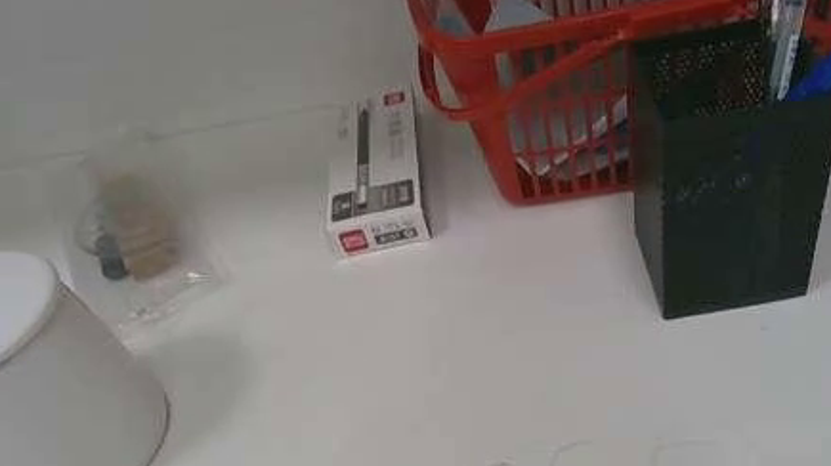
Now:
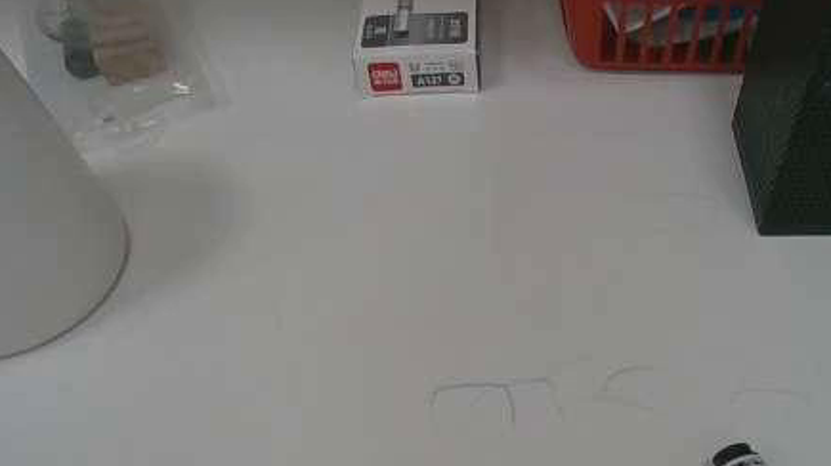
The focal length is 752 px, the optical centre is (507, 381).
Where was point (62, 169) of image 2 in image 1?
[113, 362]
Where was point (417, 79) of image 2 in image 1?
[379, 238]
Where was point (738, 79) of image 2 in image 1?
[631, 196]
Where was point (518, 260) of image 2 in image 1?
[475, 372]
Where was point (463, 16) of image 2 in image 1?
[409, 183]
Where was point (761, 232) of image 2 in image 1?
[664, 317]
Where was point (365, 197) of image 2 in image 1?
[349, 341]
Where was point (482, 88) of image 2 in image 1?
[432, 236]
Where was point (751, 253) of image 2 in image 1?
[659, 336]
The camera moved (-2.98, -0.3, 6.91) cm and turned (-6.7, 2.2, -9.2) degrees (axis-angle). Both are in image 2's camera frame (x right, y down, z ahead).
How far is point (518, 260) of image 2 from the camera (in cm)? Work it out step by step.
Match in image 1: (475, 372)
Lens distortion: small
With the camera's turn undone = (475, 372) rotated by (6.7, -2.2, 9.2) degrees = (455, 276)
Parallax in x = 455 - 518 = -63 px
Pixels from centre = 455 - 507 = -52 px
Depth = (focal length * move right - pixels from centre * move ahead) / parallax = (752 * (-2.98) - (-52) * 6.91) / (-63) = (-2240.96 - (-359.32)) / (-63) = -1881.64 / (-63) = 29.9 cm
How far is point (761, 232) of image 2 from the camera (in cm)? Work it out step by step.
Match in image 1: (664, 317)
Lens distortion: small
With the camera's turn undone = (664, 317) rotated by (6.7, -2.2, 9.2) degrees = (652, 252)
Parallax in x = 652 - 761 = -109 px
Pixels from centre = 652 - 507 = 145 px
Depth = (focal length * move right - pixels from centre * move ahead) / parallax = (752 * (-2.98) - 145 * 6.91) / (-109) = (-2240.96 - 1001.95) / (-109) = -3242.91 / (-109) = 29.8 cm
